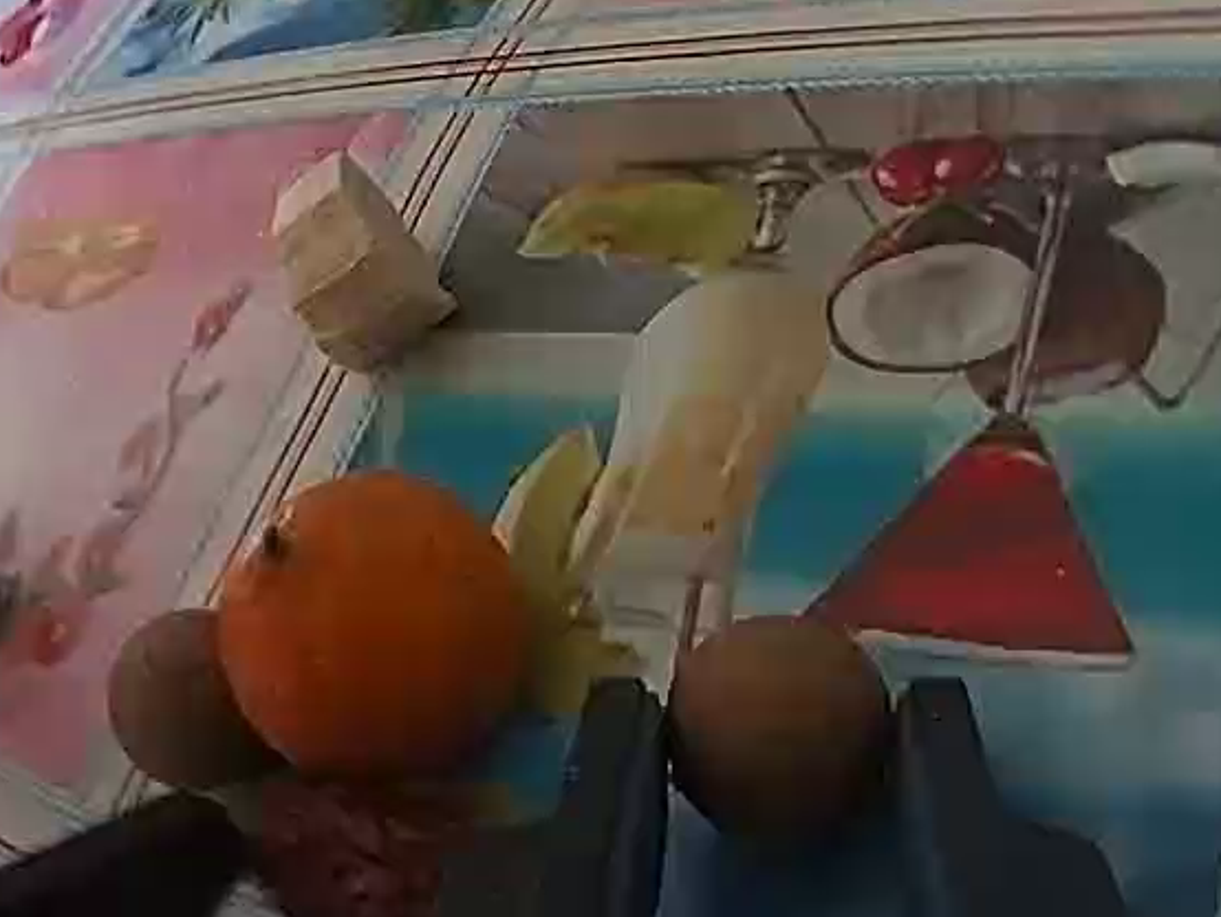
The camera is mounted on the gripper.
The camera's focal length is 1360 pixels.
Query: To move the red lychee away from the middle of the image, do I slide it left or right?
A. right
B. left
Result: B
Query: For someone opposite the camera, to bring the orange near <373, 624> closer to the brown longan-like fruit near <177, 695>, should I say move it to your right or left?
A. right
B. left
Result: A
Query: If y increases upward from the bottom of the image, is the y of the red lychee minus the y of the orange near <373, 624> negative or positive?
A. positive
B. negative
Result: B
Query: Swinging the camera right or left: which one points it more away from the red lychee?
A. left
B. right
Result: B
